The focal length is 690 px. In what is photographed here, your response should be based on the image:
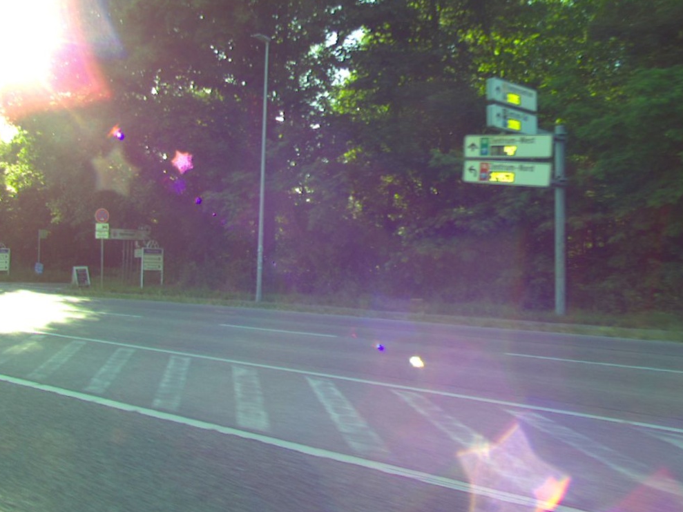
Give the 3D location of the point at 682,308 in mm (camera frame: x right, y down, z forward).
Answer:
(7684, 1156, 17057)

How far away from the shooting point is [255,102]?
27.2m

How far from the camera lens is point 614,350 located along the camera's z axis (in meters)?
11.2

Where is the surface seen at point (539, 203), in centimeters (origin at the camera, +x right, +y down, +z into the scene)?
(547, -144, 2041)

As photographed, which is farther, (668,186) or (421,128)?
(421,128)

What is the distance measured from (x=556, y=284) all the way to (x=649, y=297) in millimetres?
2399

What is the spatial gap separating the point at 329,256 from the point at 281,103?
18.1 ft

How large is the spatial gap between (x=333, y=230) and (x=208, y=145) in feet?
19.0

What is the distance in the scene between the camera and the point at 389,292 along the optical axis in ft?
71.9

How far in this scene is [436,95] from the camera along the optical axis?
69.4 ft

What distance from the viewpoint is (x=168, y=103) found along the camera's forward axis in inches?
931

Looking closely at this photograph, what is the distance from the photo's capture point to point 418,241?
2139cm

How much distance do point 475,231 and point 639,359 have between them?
30.0ft

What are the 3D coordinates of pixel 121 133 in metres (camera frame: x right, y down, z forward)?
(-8.68, -4.70, 26.11)

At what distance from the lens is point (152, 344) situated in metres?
11.1

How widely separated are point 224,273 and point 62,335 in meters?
15.2

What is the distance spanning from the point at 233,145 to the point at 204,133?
47.8 inches

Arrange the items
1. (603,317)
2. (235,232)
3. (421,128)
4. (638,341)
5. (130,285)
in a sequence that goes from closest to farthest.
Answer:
(638,341)
(603,317)
(421,128)
(235,232)
(130,285)

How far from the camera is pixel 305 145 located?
21.9 m

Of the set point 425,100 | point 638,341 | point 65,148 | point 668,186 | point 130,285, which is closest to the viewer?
point 638,341

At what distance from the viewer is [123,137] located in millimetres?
25732

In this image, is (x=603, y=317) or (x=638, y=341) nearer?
(x=638, y=341)

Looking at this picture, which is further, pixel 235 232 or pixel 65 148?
pixel 235 232
